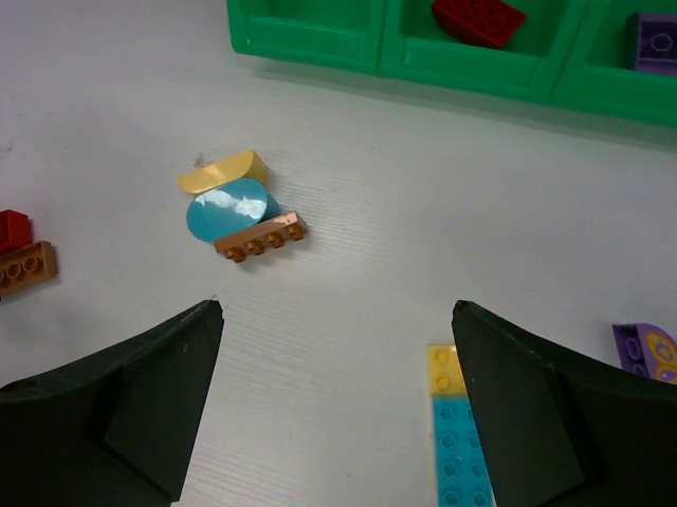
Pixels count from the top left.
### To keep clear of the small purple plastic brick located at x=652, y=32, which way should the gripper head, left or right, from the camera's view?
left

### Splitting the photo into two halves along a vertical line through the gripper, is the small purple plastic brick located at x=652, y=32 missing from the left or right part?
left

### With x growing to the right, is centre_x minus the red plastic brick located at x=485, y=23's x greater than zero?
no

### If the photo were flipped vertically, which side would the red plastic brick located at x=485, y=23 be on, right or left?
right

